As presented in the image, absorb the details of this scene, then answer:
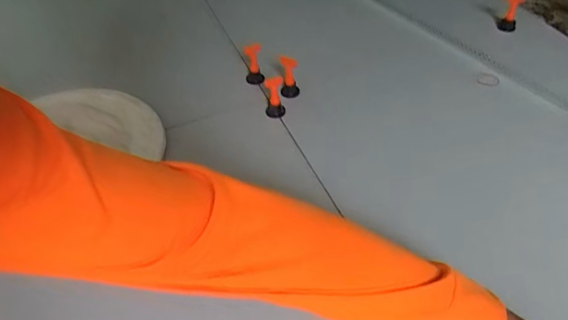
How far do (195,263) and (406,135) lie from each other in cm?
66.0

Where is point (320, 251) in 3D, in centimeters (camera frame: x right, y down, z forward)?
(2.8, 7.2, 35.3)

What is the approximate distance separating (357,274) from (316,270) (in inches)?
1.52

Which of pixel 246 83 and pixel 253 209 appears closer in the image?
pixel 253 209

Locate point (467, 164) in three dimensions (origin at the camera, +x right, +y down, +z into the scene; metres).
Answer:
(0.330, 0.008, 0.810)

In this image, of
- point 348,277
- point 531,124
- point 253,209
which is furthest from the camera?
point 531,124

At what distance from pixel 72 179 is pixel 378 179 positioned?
686 mm

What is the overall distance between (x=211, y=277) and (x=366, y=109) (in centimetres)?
65.3

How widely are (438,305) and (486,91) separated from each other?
547 millimetres

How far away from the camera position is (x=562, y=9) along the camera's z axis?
3.824ft

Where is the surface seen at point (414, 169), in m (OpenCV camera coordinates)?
(0.244, 0.019, 0.846)

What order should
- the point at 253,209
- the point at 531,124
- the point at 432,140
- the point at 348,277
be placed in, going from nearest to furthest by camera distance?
the point at 253,209 < the point at 348,277 < the point at 531,124 < the point at 432,140

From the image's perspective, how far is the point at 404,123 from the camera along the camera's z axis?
2.946 feet

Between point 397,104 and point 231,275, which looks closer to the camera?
point 231,275

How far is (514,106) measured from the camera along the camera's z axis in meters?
0.773

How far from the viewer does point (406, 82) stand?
873 millimetres

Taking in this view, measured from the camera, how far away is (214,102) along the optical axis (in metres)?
0.876

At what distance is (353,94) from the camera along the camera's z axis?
35.02 inches

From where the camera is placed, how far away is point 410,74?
2.796ft

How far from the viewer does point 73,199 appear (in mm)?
250

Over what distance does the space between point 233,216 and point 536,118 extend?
0.639 metres

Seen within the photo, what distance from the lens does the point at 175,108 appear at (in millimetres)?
888

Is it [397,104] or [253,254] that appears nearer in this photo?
[253,254]
